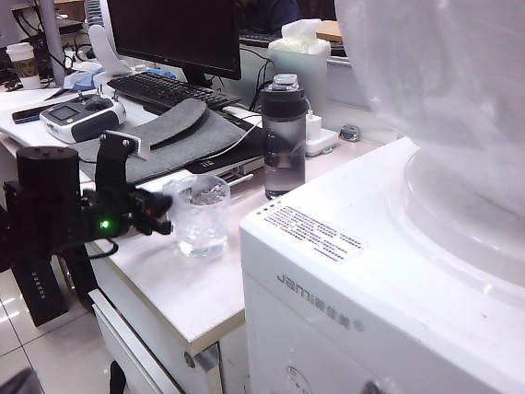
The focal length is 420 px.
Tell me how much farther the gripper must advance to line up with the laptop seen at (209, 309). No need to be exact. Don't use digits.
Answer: not in this picture
Check the distance from my fingertips to the dispenser seen at (378, 304). No need to be exact. Don't use digits.
Answer: one hundred fifty-one millimetres
